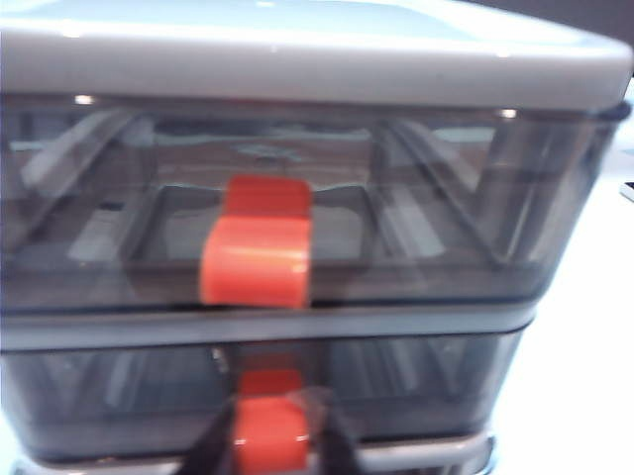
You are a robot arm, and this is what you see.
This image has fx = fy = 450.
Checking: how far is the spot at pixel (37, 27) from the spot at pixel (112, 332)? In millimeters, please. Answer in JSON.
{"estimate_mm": 55}
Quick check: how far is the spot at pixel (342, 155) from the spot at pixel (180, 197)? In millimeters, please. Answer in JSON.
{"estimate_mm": 29}
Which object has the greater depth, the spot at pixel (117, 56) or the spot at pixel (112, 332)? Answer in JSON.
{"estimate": "spot at pixel (112, 332)"}
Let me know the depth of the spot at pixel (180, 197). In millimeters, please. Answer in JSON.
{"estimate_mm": 78}
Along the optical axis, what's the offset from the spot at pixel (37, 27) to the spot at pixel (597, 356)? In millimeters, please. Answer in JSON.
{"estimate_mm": 177}
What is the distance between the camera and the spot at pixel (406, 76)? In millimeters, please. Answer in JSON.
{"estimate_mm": 77}
